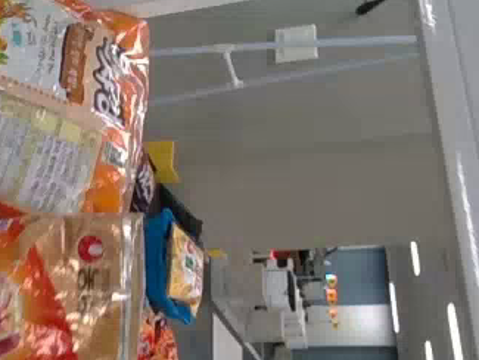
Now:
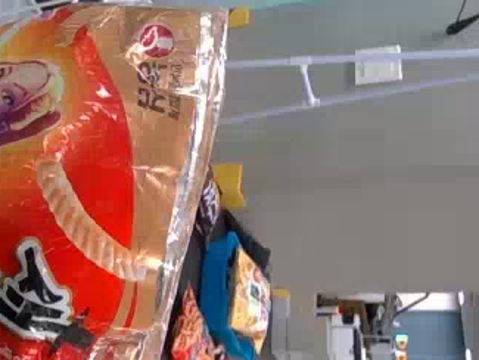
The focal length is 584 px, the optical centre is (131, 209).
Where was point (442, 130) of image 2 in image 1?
[352, 107]
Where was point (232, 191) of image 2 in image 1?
[165, 166]
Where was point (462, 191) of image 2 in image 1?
[369, 161]
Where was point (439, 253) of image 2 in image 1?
[353, 213]
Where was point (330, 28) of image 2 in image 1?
[252, 8]
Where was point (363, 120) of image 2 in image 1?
[282, 98]
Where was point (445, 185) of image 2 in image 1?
[355, 156]
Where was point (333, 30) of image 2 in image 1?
[255, 9]
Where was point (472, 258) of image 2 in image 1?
[381, 217]
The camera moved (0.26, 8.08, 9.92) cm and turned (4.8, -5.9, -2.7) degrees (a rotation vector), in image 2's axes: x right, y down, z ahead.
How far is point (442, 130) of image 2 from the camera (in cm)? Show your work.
In image 1: (352, 107)
Lens distortion: small
Without the rotation = (352, 107) rotated by (-4.8, 5.9, 2.7) degrees = (425, 166)
Disparity in y = 166 - 130 = 36 px
Pixels from centre = 166 - 209 = -43 px
Depth = (focal length × move down - pixels from centre × move ahead) / disparity = (584 × 8.08 - (-43) × 9.92) / 36 = (4718.72 - (-426.56)) / 36 = 5145.28 / 36 = 142.9 cm
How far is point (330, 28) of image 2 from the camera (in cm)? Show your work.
In image 1: (252, 8)
Lens distortion: small
Without the rotation = (252, 8) rotated by (-4.8, 5.9, 2.7) degrees = (321, 64)
Disparity in y = 64 - 28 = 36 px
Pixels from centre = 64 - 209 = -145 px
Depth = (focal length × move down - pixels from centre × move ahead) / disparity = (584 × 8.08 - (-145) × 9.92) / 36 = (4718.72 - (-1438.4)) / 36 = 6157.12 / 36 = 171.0 cm
